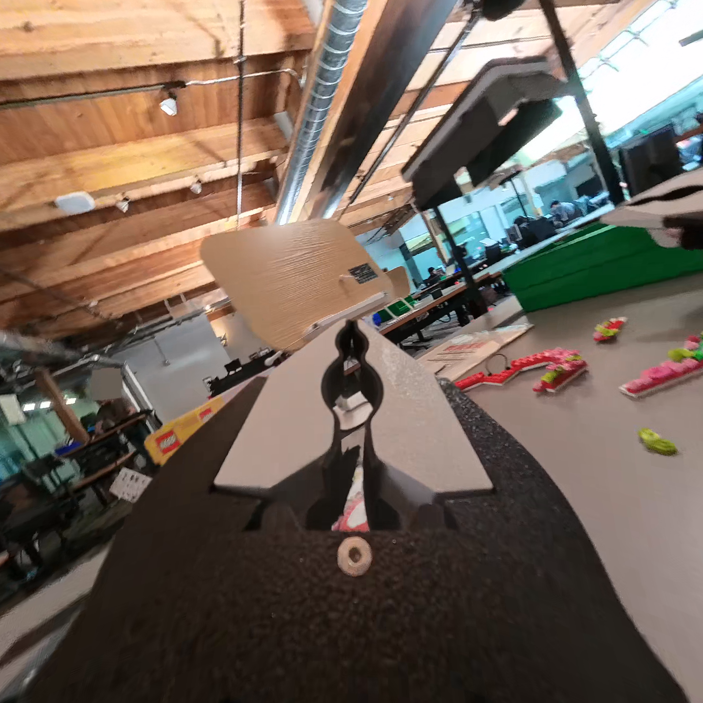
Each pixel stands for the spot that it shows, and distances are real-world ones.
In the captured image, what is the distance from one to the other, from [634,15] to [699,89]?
4.426 ft

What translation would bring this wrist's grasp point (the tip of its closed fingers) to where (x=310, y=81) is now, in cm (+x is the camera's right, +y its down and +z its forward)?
(-32.3, -212.1, 217.7)

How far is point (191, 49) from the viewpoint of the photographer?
202.5 centimetres

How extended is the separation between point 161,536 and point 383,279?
624 mm

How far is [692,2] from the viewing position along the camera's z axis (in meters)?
3.948

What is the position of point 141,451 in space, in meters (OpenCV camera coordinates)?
(-3.393, 1.612, 4.766)

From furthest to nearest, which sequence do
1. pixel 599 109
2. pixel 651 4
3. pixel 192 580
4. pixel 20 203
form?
1. pixel 599 109
2. pixel 651 4
3. pixel 20 203
4. pixel 192 580

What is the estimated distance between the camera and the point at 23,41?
5.376 ft

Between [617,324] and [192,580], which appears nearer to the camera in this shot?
[192,580]

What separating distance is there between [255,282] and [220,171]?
4401mm

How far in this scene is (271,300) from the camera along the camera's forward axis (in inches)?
18.32

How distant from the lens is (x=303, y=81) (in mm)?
3027

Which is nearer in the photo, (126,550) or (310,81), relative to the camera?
(126,550)

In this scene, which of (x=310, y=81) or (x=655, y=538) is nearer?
(x=655, y=538)

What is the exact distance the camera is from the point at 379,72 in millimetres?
2505

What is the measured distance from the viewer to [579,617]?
0.043m

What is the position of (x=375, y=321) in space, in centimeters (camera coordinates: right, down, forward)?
(19.0, -24.0, 234.1)

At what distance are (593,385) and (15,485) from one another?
16.030ft

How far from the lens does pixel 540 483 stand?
6.5 centimetres

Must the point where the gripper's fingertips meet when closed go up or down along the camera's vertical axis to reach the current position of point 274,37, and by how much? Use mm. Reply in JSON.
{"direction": "up", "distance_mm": 2336}

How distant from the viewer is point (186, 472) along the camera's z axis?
0.219 ft

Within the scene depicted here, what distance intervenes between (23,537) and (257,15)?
16.363 ft

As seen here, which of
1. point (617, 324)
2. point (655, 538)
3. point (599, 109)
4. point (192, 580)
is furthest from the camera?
point (599, 109)

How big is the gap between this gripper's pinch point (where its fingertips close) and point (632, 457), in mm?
194

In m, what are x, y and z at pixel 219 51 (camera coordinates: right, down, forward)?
(-0.948, -2.152, 2.118)

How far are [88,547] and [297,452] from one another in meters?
4.659

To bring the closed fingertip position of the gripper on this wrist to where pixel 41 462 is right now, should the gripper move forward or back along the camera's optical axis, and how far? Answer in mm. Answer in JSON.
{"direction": "forward", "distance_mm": 3774}
